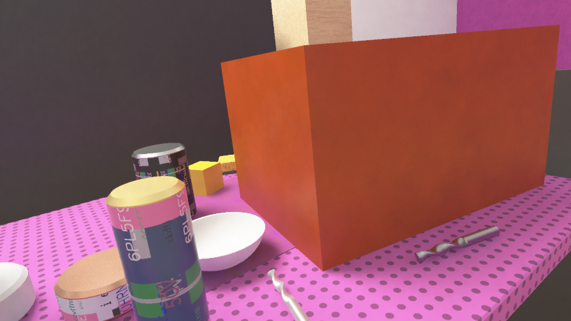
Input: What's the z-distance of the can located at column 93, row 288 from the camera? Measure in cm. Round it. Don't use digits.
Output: Thirty centimetres
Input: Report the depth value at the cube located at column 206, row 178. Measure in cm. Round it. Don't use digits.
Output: Sixty centimetres
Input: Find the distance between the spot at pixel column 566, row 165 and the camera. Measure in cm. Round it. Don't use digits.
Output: Sixty-five centimetres
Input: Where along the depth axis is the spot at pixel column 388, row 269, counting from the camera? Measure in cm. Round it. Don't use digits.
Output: Thirty-four centimetres
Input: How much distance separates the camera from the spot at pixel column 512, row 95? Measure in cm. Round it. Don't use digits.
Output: Forty-three centimetres
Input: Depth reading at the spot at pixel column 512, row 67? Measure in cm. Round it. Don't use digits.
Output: Forty-two centimetres
